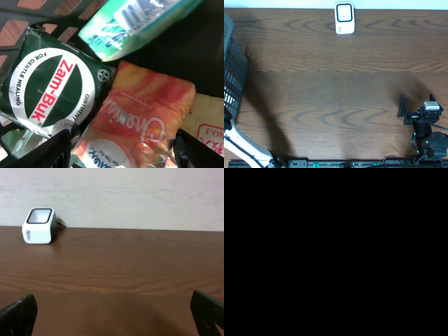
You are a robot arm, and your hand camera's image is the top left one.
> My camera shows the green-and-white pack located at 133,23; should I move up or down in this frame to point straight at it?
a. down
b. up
b
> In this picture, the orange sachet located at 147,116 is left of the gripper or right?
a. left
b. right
b
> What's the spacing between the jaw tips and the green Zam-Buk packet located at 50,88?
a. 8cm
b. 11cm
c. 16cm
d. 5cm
d
